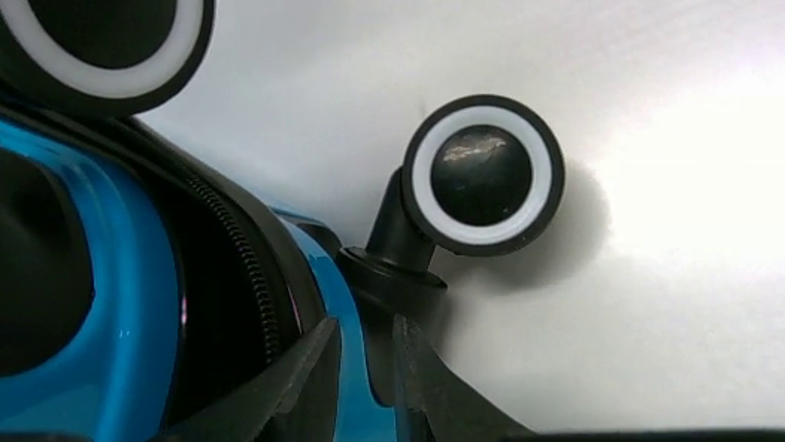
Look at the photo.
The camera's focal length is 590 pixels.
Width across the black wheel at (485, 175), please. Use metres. 0.05 metres
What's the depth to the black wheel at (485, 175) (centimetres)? 19 centimetres
